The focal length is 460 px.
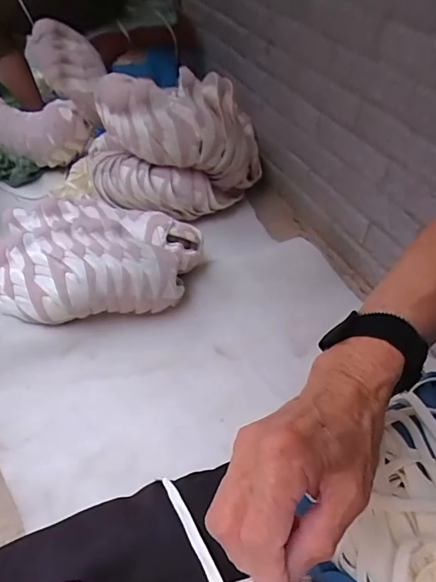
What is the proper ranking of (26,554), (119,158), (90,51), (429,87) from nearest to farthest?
1. (26,554)
2. (429,87)
3. (119,158)
4. (90,51)

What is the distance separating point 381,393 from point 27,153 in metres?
1.399

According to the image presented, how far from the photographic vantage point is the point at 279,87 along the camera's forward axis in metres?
1.295

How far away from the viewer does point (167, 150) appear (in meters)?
1.129

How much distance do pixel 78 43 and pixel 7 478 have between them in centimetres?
120.2

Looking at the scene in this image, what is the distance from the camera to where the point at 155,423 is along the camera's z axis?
762 mm

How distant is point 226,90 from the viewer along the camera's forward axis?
114.4cm

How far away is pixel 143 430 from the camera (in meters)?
0.750

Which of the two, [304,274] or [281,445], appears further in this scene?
[304,274]

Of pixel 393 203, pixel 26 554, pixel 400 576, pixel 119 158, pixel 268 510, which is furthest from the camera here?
pixel 119 158

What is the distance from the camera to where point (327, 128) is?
1077 mm

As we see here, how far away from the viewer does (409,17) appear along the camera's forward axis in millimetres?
821

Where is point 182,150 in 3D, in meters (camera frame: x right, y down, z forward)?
(-0.084, -0.324, 1.128)

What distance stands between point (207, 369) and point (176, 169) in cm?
54.9

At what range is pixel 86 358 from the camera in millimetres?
873

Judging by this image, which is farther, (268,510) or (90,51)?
(90,51)

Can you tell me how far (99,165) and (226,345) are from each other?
0.665 meters

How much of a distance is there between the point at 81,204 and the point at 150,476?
2.068ft

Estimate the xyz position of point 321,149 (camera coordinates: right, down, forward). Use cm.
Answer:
(23.9, -32.0, 110.7)

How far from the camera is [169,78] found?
6.374 ft

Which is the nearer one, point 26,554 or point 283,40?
point 26,554

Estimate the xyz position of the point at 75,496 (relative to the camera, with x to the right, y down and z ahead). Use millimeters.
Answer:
(-222, 319, 672)

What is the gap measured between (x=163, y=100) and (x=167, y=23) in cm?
68.6
